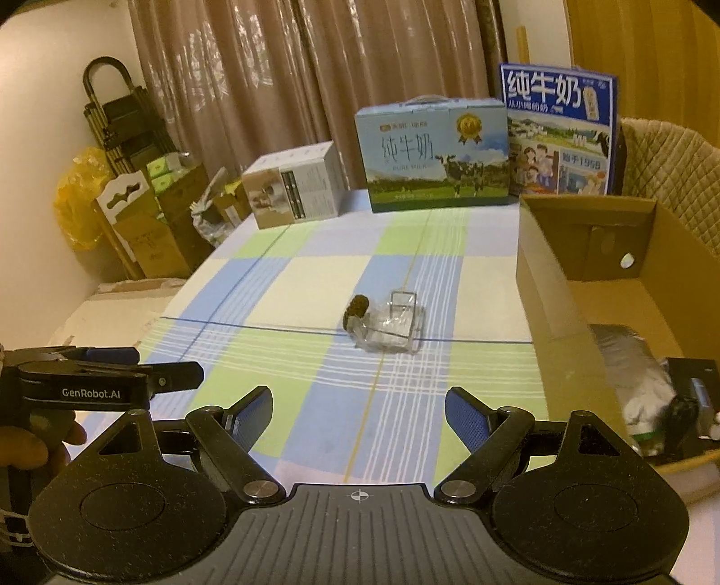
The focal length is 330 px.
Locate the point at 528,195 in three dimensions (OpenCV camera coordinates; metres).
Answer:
(0.197, -0.135, 0.342)

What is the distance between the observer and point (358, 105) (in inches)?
52.38

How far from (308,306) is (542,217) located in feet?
1.086

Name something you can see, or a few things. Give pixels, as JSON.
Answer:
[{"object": "clear container", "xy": [396, 326]}]

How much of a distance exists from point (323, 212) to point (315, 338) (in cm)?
33.6

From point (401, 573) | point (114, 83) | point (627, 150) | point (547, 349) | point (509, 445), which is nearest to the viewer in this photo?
point (401, 573)

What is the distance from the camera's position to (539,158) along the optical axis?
0.517 metres

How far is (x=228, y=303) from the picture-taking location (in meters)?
0.516

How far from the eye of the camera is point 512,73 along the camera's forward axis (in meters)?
0.446

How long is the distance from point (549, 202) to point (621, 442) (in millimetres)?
354

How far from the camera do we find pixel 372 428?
30.9 centimetres

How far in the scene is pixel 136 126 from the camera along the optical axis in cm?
139.0

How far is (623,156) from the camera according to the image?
18.00 inches

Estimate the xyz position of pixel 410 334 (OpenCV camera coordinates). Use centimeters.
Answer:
(5.8, 2.4, 37.5)

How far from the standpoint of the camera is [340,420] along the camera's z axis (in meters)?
0.323

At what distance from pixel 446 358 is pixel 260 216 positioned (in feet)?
1.661

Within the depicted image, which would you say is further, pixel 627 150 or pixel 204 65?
pixel 204 65

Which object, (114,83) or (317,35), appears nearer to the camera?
(317,35)
